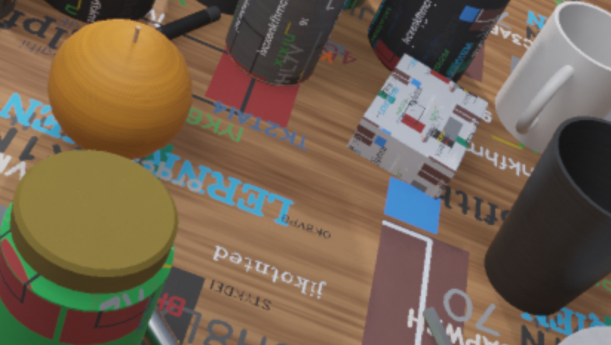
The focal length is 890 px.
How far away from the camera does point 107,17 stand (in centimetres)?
59.6

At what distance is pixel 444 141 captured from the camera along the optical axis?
60.2 centimetres

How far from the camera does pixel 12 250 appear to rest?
0.332m

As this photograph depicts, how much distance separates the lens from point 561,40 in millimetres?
632

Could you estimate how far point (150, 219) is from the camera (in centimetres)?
34.1

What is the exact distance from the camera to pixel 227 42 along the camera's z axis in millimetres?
625
